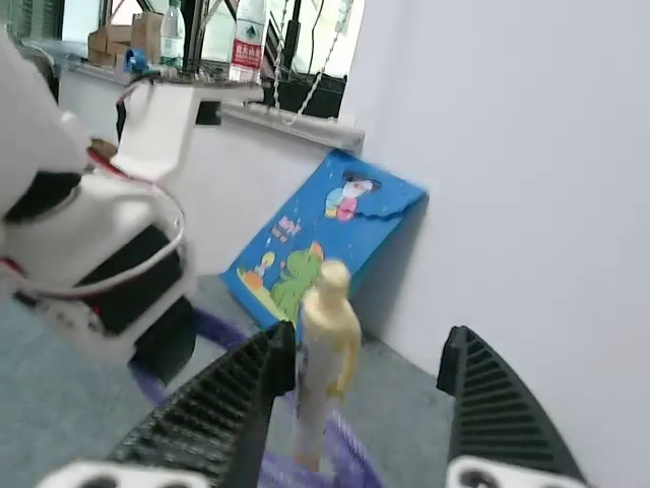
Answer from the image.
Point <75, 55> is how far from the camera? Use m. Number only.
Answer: 1.69
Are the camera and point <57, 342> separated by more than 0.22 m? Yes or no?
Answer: yes
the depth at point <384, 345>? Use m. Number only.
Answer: 0.61
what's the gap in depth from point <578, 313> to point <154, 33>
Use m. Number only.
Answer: 0.85
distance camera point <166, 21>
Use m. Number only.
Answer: 1.30
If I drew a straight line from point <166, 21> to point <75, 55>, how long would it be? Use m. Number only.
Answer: 0.62
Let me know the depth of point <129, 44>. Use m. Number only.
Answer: 1.39
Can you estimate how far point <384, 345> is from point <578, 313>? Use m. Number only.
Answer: 0.24
